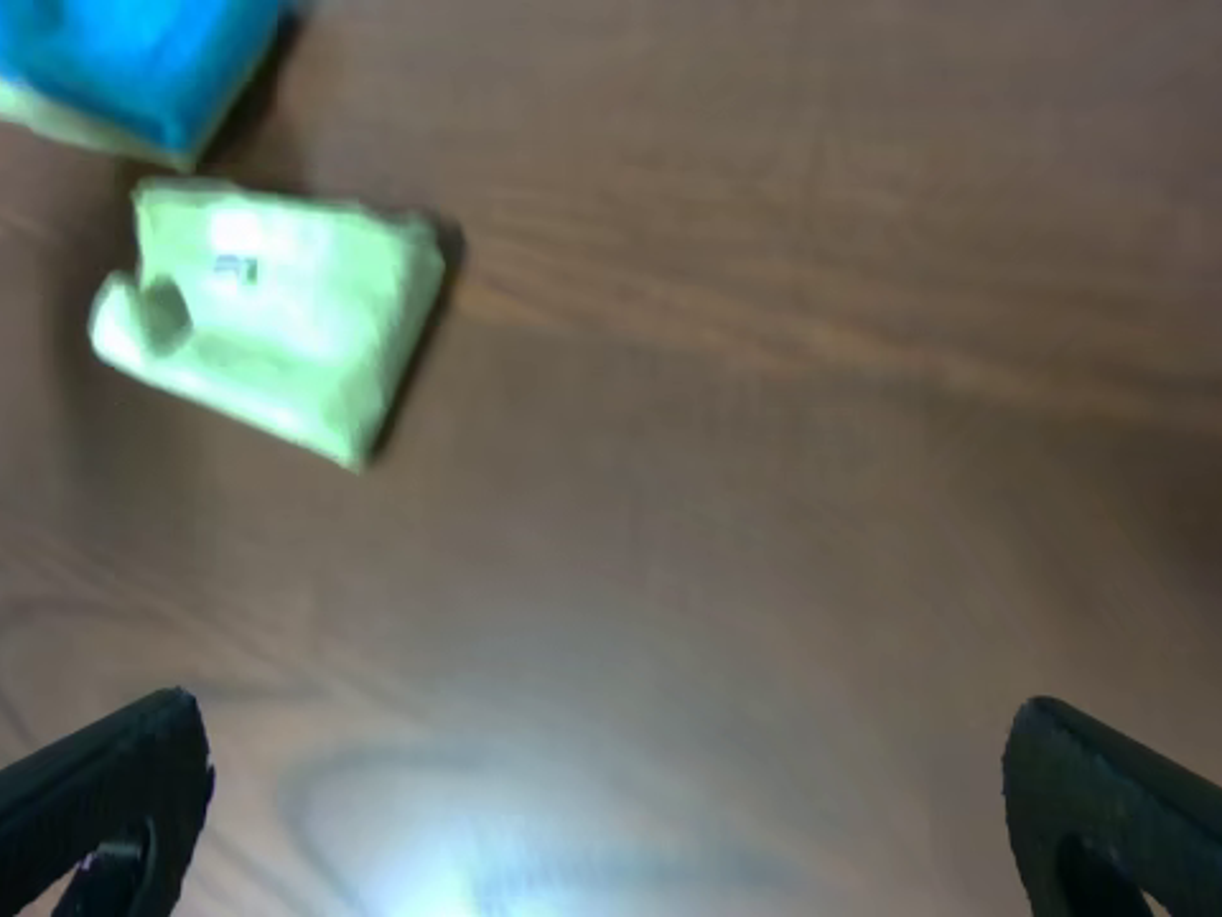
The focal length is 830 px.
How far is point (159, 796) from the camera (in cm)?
8.7
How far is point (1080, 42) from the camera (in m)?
0.344
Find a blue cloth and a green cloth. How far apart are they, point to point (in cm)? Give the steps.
Blue cloth: pixel (141, 62), depth ≈ 44.0 cm
Green cloth: pixel (266, 317), depth ≈ 38.1 cm
Offset in the image plane ≈ 17.3 cm
Depth offset = 44.0 - 38.1 = 5.9 cm
Distance = sqrt(offset in the image plane^2 + depth offset^2) = sqrt(17.3^2 + 5.9^2) = 18.3 cm
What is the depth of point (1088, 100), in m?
0.335
